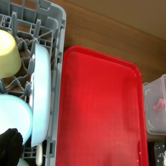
1. Out of the cup at column 0, row 52 and the spot at column 87, row 110, which one is the farther away?
the spot at column 87, row 110
2. What's the distance from my viewpoint to the white cutlery handle at column 39, row 154 in cm?
31.7 cm
3. So which is further, the spot at column 104, row 119 or the spot at column 14, row 126?
the spot at column 104, row 119
4. Does the gap between the lens and the spot at column 26, row 100 exceed 20 cm? Answer yes or no.
yes
5. What's the depth of the spot at column 22, row 15 in this frame in cm?
40.9 cm
6. Less than 20 cm between the lens and the spot at column 73, row 123? Answer yes or no.
no
7. Tell me how far into the scene the spot at column 86, row 80 sits, measured from the camera. (in cm)
46.1 cm
8. What's the spatial distance between the white cutlery handle at column 39, row 154 and the cup at column 0, row 52 in cm?
21.5 cm
